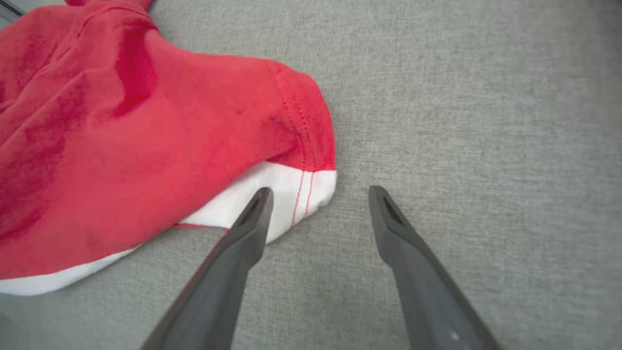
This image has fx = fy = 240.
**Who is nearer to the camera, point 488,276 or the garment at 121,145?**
point 488,276

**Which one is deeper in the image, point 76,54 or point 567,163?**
point 76,54

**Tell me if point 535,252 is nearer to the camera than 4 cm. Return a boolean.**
false

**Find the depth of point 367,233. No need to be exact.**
11 cm

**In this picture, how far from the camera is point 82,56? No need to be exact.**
16 cm

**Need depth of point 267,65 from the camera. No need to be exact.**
11 cm

